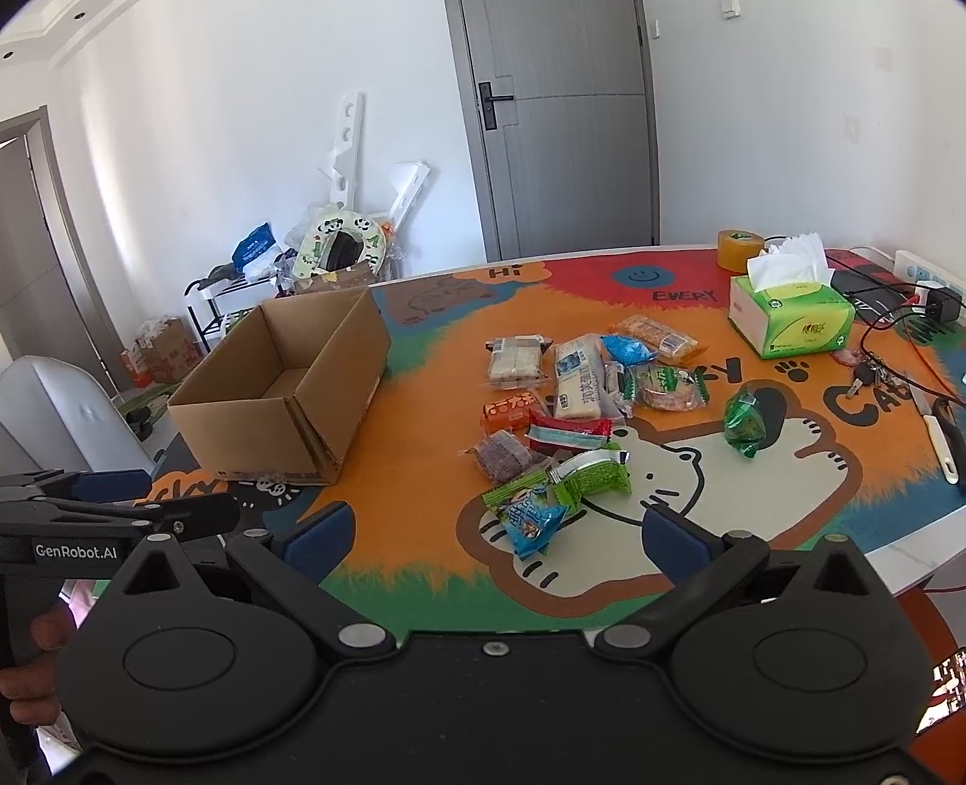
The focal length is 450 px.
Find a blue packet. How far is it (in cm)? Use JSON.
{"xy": [625, 350], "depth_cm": 42.6}
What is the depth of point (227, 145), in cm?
166.2
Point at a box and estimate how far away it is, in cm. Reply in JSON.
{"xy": [276, 404], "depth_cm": 30.8}
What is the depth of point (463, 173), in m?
1.850
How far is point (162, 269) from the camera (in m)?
2.016
